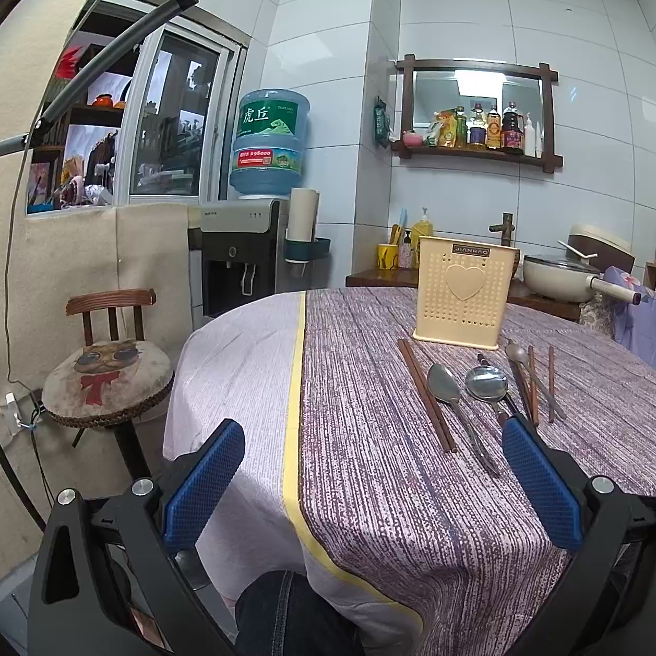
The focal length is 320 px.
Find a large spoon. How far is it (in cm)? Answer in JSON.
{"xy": [443, 388], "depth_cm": 30.7}
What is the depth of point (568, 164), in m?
1.104
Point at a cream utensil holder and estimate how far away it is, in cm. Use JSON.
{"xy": [464, 277], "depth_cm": 43.7}
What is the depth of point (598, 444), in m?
0.227
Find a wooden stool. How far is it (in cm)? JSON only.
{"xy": [107, 383], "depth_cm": 43.0}
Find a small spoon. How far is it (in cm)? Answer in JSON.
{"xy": [487, 383], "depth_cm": 31.1}
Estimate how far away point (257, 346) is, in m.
0.405
